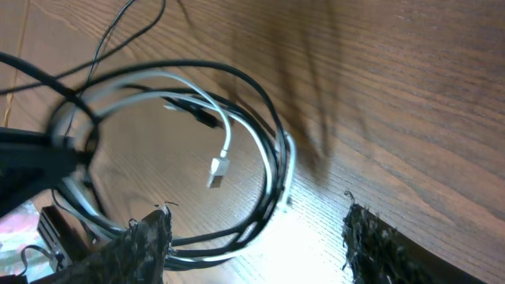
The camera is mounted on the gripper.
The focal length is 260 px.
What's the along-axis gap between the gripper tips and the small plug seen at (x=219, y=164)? Roughly 201 mm.
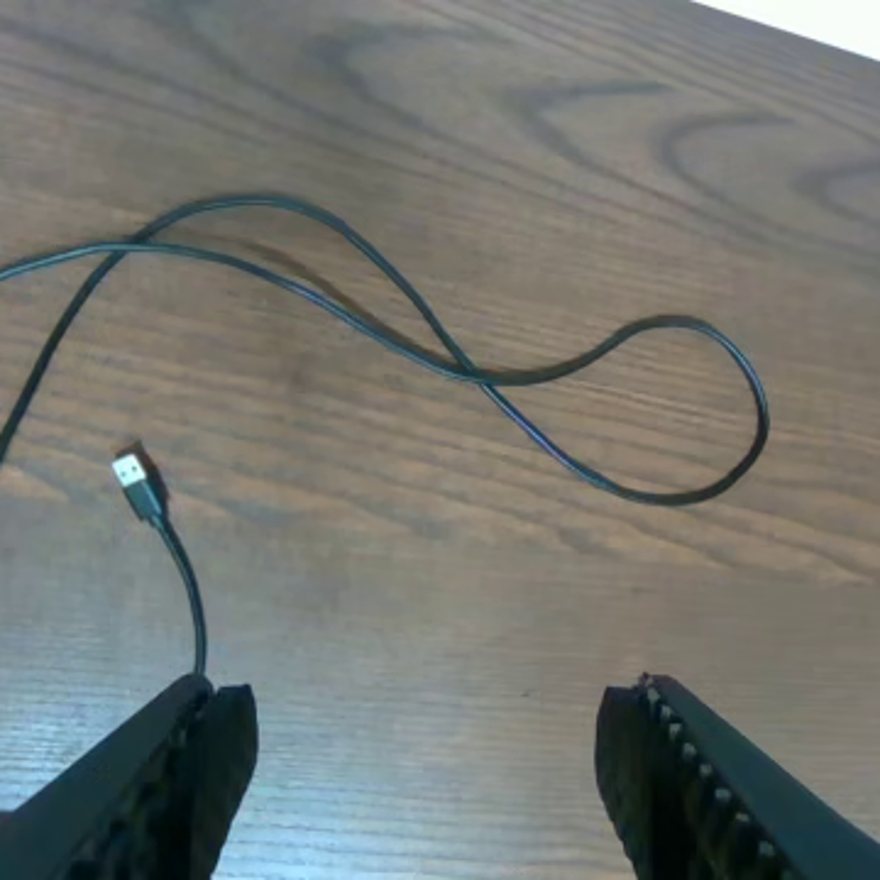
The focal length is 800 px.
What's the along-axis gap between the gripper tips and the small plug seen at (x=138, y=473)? Roughly 247 mm.
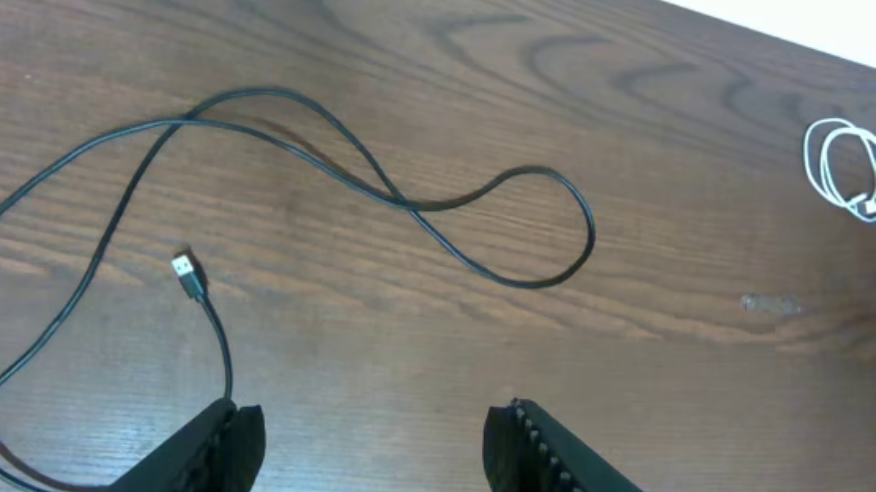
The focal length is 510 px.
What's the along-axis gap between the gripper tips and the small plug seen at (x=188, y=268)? Roughly 246 mm.
